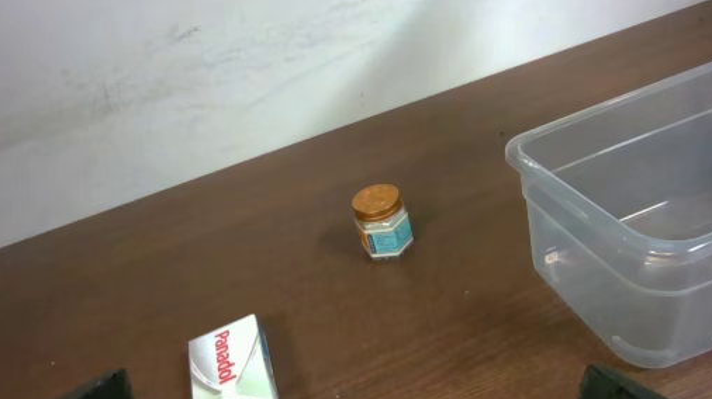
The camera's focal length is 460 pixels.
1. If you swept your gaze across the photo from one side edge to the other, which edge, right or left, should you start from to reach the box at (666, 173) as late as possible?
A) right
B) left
B
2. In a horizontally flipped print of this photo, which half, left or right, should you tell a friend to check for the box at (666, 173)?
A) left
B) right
A
